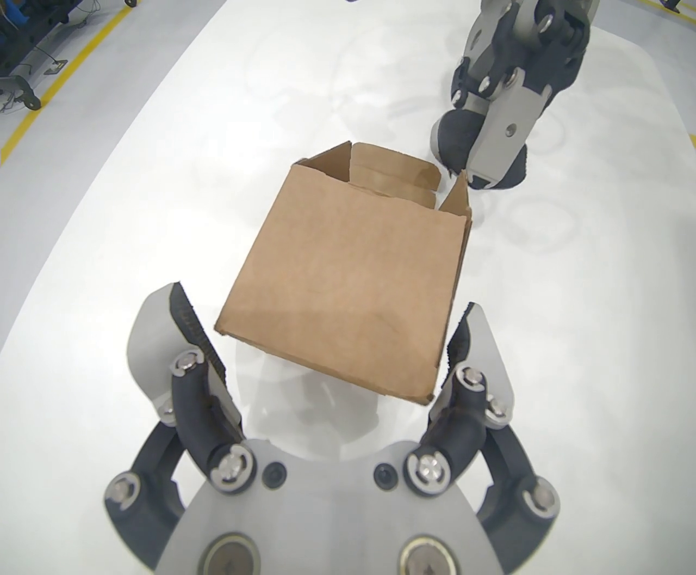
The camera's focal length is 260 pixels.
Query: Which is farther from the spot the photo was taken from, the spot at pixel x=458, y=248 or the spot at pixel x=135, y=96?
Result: The spot at pixel x=135, y=96.
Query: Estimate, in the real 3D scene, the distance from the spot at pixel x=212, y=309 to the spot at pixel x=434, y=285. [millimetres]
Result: 143 millimetres.
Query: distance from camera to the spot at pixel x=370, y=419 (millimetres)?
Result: 154 millimetres.
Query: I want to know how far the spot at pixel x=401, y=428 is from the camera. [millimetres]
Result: 153 millimetres.
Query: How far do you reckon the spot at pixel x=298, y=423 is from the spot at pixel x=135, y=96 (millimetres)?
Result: 1664 millimetres.
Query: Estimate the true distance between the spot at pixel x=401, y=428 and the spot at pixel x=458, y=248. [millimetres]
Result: 109 millimetres.
